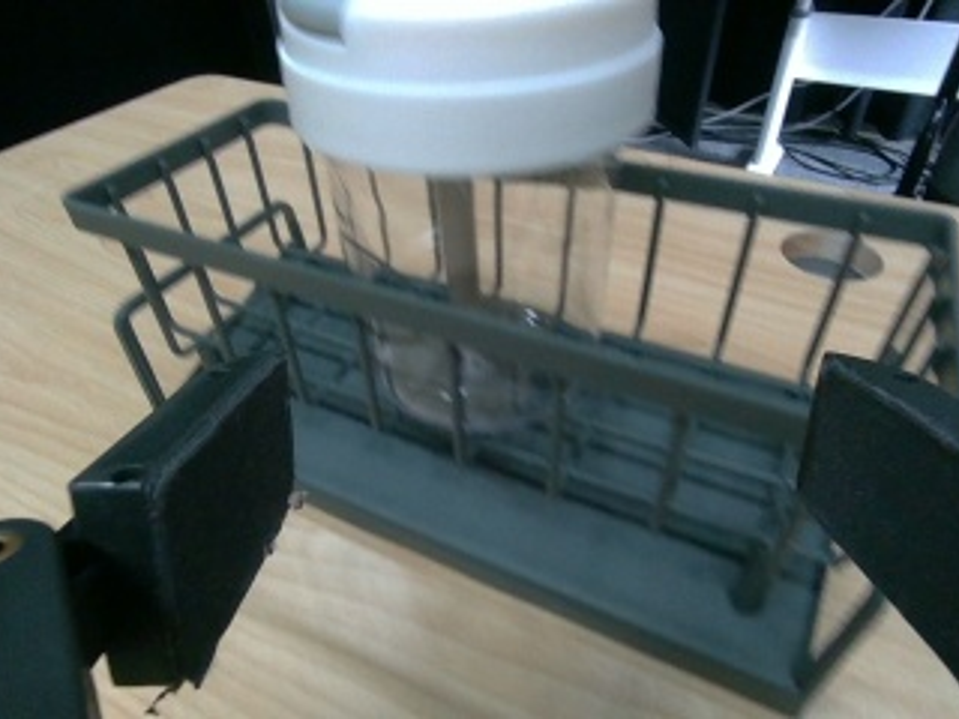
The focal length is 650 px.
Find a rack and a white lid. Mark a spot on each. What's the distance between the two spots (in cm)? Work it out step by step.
Rack: pixel (621, 510), depth ~ 19.5 cm
White lid: pixel (448, 88), depth ~ 11.4 cm
Difference in the image plane ~ 10.5 cm
Depth difference = 19.5 - 11.4 = 8.1 cm
Total distance = sqrt(difference in the image plane**2 + depth difference**2) = sqrt(10.5**2 + 8.1**2) = 13.3 cm
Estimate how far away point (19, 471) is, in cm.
24.3
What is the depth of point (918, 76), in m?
1.306
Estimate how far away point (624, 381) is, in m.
0.132
